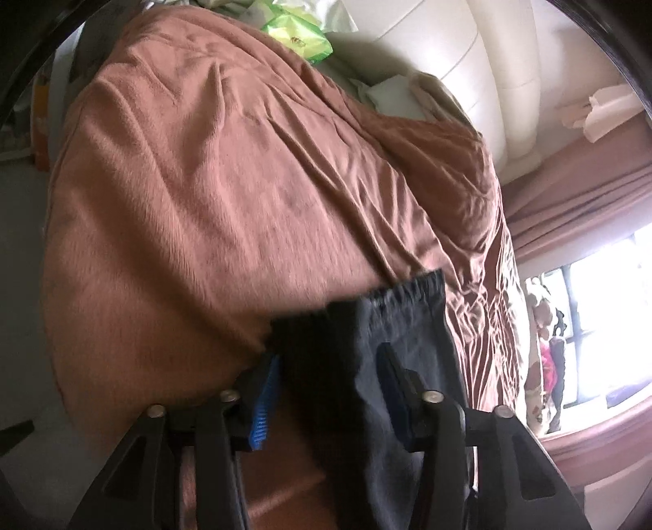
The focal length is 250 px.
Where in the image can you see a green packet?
(299,34)

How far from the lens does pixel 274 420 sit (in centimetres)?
9.5

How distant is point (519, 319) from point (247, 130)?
3.908 ft

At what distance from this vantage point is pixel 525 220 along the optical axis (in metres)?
1.135

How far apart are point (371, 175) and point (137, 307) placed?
27.6cm

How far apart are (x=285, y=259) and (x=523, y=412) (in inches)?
65.85

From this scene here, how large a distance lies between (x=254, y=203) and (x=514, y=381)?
103.1 centimetres

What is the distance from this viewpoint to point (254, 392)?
76 millimetres

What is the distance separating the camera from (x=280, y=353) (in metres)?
0.107

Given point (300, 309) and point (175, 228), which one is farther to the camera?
point (300, 309)

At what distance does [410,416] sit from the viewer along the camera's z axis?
6.9 cm

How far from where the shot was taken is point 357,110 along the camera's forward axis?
30.8cm

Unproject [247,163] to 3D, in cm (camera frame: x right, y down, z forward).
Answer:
(-4.8, -7.1, 13.4)

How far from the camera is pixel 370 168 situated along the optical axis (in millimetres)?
280

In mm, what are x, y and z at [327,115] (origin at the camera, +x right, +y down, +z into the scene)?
(0, -197, 249)

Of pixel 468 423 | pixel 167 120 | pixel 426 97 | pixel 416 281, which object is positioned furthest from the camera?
pixel 426 97

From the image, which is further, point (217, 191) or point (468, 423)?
point (217, 191)

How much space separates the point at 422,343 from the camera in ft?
0.708
